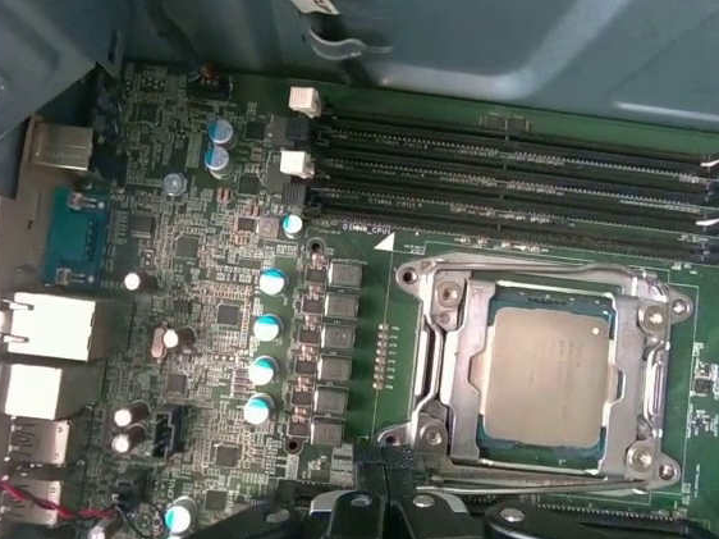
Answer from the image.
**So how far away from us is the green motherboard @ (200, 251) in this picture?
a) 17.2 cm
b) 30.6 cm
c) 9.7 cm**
a) 17.2 cm

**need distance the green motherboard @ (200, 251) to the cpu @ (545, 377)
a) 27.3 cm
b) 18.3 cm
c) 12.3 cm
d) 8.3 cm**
c) 12.3 cm

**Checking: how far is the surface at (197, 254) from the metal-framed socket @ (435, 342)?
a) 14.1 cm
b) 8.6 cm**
b) 8.6 cm

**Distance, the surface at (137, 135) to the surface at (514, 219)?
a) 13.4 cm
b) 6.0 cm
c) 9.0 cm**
a) 13.4 cm

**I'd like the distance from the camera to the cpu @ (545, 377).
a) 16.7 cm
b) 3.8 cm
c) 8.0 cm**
a) 16.7 cm

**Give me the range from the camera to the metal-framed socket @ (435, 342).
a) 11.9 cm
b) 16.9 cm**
b) 16.9 cm

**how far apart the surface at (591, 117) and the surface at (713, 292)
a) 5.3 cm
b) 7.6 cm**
b) 7.6 cm

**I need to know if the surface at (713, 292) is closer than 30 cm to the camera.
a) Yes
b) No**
a) Yes

